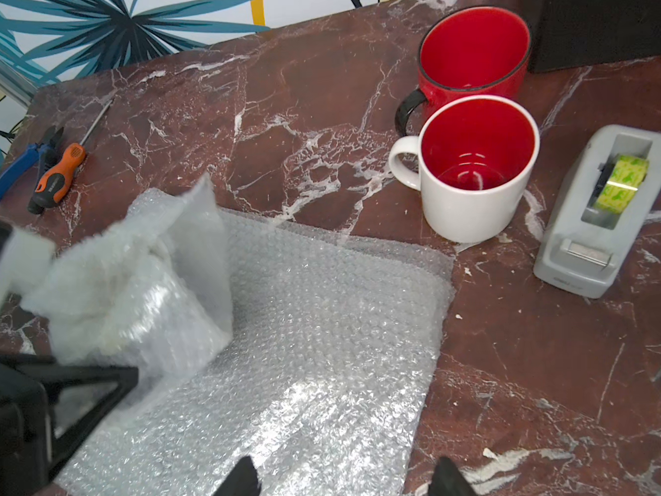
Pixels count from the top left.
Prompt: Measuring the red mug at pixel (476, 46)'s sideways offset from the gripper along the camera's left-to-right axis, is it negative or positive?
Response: Positive.

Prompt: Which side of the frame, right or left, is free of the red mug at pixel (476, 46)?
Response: Left.

